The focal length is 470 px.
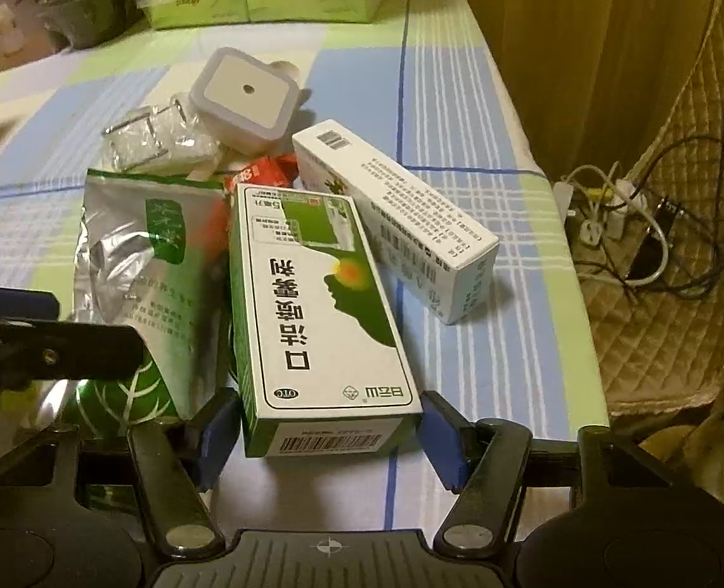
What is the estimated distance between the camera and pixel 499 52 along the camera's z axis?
64.5 centimetres

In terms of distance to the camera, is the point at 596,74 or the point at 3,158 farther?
the point at 596,74

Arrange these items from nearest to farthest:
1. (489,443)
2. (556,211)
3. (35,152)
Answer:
(489,443) → (556,211) → (35,152)

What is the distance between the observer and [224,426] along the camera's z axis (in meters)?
0.114

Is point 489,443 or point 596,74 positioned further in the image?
point 596,74

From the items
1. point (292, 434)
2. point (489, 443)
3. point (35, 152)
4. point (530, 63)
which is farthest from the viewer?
point (530, 63)

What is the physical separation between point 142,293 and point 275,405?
0.289ft

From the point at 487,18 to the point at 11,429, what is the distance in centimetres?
73.0

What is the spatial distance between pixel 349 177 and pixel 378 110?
0.404ft

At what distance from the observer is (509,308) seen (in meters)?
0.216

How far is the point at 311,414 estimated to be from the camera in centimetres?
12.6

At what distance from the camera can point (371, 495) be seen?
0.167 m

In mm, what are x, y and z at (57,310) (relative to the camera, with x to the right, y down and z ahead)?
(-151, 9, 201)

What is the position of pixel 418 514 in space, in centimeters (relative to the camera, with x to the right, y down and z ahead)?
(2.2, 8.2, 16.2)

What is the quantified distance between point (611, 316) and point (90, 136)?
2.101ft

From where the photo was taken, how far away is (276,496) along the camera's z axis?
168 mm

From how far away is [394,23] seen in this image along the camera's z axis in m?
0.413

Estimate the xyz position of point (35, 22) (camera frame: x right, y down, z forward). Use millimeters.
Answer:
(-412, -351, 426)

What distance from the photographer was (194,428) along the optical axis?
3.92 inches

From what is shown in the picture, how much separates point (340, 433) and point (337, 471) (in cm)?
4.7

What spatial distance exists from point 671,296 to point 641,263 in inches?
3.35

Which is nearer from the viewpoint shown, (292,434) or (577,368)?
(292,434)

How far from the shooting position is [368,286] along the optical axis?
0.163 meters
